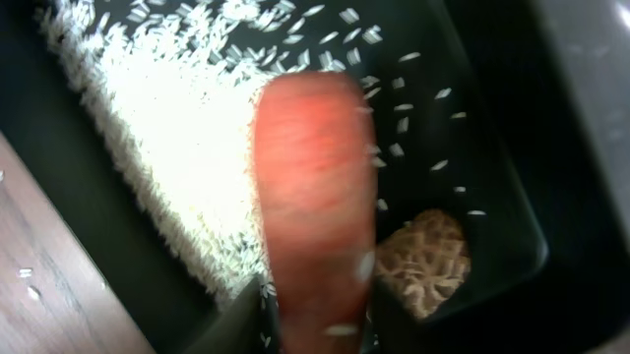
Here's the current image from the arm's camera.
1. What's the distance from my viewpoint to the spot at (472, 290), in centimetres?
16.6 cm
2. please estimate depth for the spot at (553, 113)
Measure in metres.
0.119 m
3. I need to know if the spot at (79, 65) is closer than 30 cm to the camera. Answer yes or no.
yes
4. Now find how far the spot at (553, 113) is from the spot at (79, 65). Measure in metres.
0.204 m
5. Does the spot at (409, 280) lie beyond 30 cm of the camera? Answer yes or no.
no
